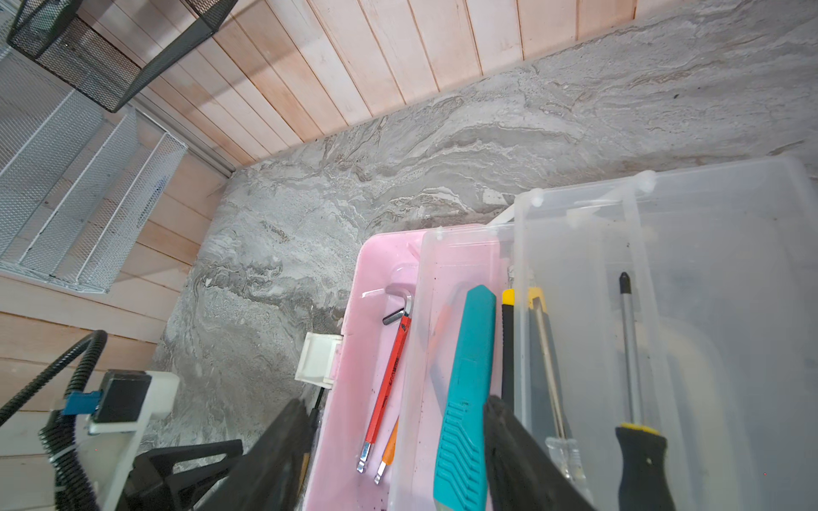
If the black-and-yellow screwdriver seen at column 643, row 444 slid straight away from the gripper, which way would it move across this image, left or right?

Right

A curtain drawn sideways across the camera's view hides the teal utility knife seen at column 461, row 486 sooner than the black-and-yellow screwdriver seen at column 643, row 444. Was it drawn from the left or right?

Left

